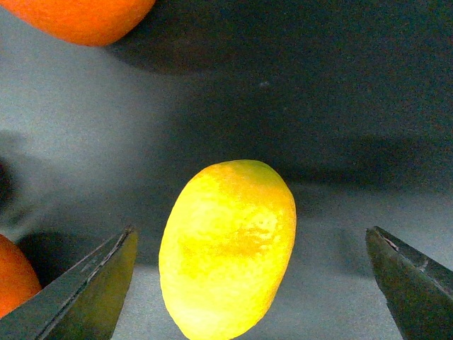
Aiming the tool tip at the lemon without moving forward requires 0.7 cm to the left and 0.5 cm down.
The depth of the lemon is 10.2 cm.
